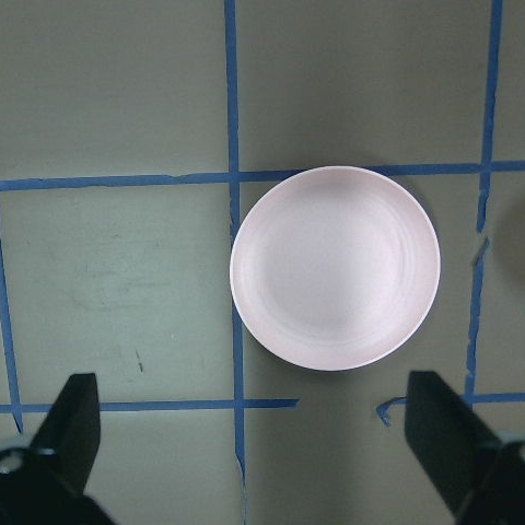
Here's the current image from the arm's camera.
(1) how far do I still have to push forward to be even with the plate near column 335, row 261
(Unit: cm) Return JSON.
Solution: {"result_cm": 35.0}
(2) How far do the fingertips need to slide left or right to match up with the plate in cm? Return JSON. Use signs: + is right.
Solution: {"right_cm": 10.0}
